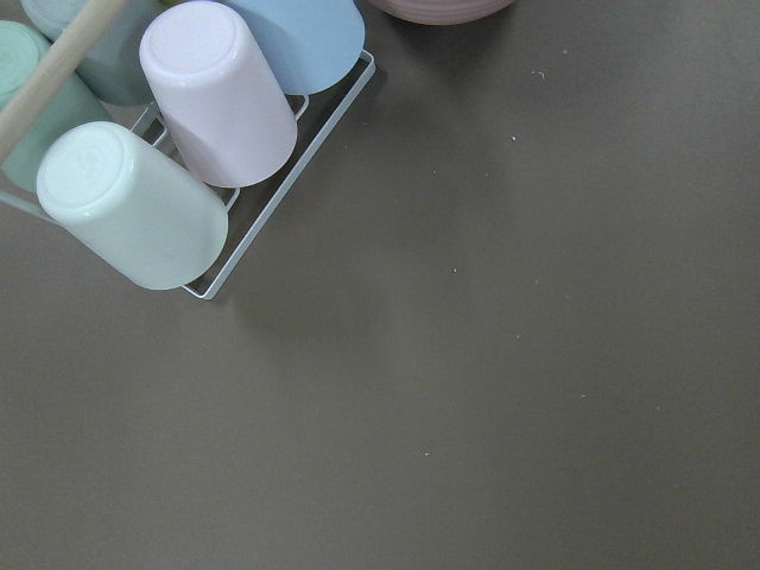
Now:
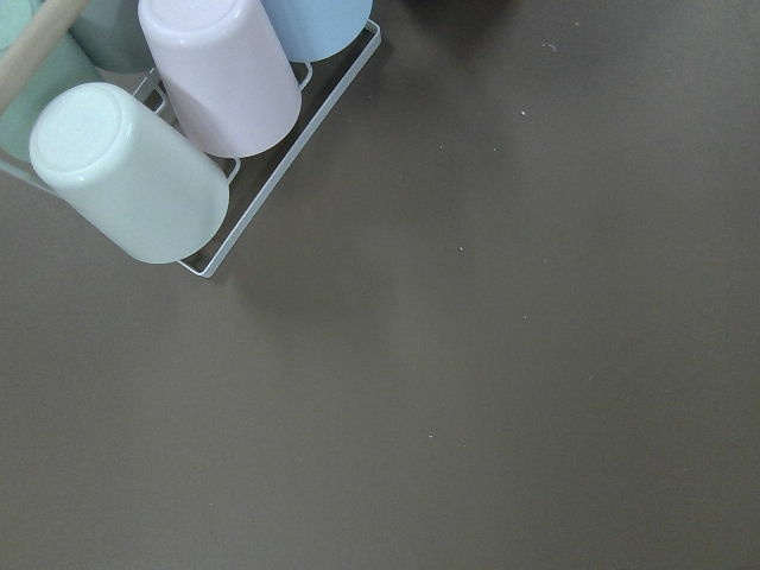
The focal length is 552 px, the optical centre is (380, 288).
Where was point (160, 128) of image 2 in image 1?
[161, 163]
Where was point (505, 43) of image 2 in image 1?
[495, 70]
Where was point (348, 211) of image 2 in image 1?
[344, 235]
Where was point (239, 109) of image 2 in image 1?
[237, 143]
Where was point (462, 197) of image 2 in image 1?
[455, 221]
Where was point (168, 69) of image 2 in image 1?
[168, 107]
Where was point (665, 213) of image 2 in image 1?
[653, 234]
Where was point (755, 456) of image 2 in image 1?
[744, 473]
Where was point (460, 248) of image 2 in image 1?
[453, 270]
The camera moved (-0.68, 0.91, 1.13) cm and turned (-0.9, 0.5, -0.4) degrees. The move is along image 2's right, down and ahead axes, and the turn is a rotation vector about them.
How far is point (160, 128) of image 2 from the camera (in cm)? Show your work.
Match in image 1: (161, 163)
Lens distortion: small
Corrected for the turn = (161, 163) rotated by (0.9, -0.5, 0.4) degrees = (155, 152)
Disparity in y = 152 - 128 = 24 px
Pixels from centre = 152 - 288 = -136 px
Depth = (focal length · move down - pixels from centre · move ahead) / disparity = (552 · 0.91 - (-136) · 1.13) / 24 = (502.32 - (-153.68)) / 24 = 656 / 24 = 27.3 cm
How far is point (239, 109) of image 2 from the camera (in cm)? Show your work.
Match in image 1: (237, 143)
Lens distortion: small
Corrected for the turn = (237, 143) rotated by (0.9, -0.5, 0.4) degrees = (232, 132)
Disparity in y = 132 - 109 = 23 px
Pixels from centre = 132 - 288 = -156 px
Depth = (focal length · move down - pixels from centre · move ahead) / disparity = (552 · 0.91 - (-156) · 1.13) / 23 = (502.32 - (-176.28)) / 23 = 678.6 / 23 = 29.5 cm
